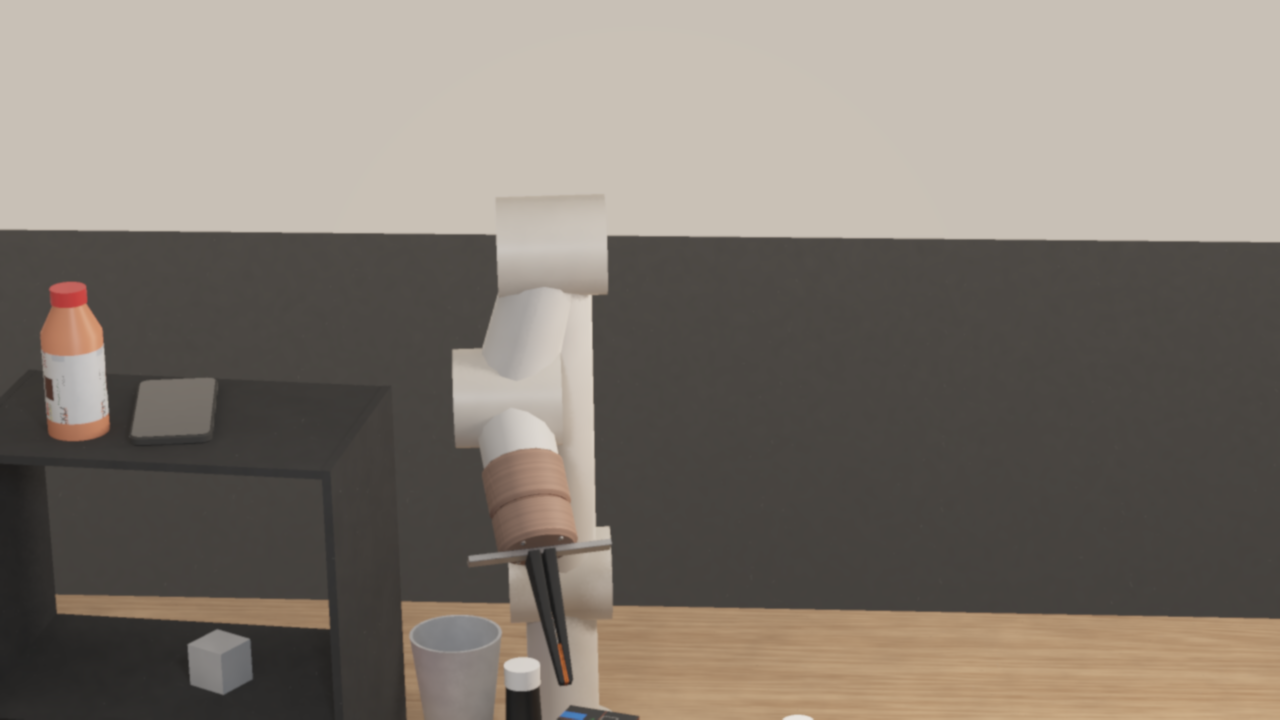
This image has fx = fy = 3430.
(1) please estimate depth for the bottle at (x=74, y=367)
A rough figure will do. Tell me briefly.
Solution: 2.9m or so.
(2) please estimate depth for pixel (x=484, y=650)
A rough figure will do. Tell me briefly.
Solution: 3.4m or so.
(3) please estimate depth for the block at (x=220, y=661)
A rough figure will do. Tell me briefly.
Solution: 2.9m or so.
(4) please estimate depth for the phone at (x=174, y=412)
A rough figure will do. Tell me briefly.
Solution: 2.9m or so.
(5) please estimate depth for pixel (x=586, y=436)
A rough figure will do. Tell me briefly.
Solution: 3.2m or so.
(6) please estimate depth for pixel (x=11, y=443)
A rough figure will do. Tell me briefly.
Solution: 2.9m or so.
